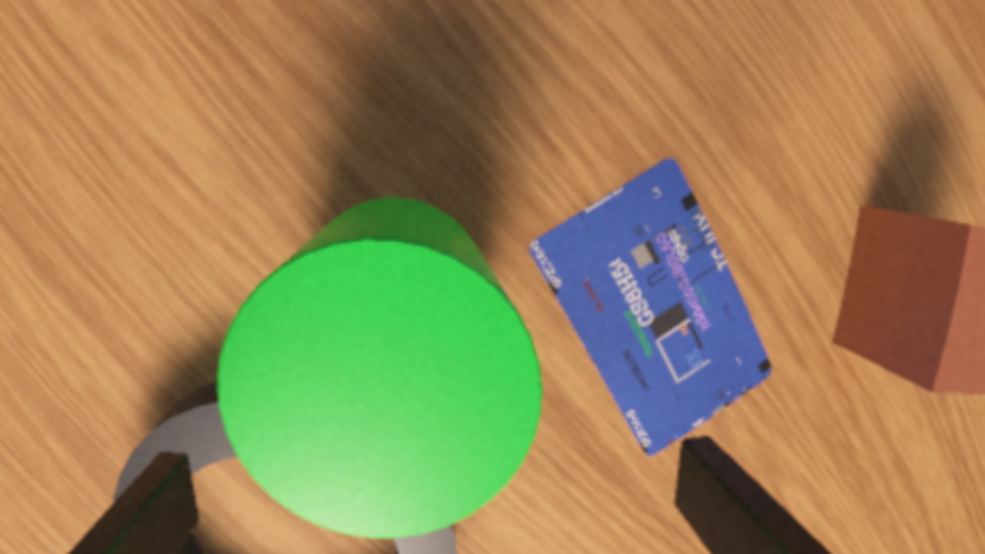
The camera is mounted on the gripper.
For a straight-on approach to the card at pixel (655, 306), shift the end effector 0.07 m right and 0.02 m up.
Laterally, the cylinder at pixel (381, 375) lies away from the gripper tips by 0.01 m left.
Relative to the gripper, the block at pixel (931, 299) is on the right.
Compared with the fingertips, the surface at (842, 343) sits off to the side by 0.14 m right.
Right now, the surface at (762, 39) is 0.17 m from the gripper tips.
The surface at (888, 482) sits 0.22 m from the gripper's fingertips.
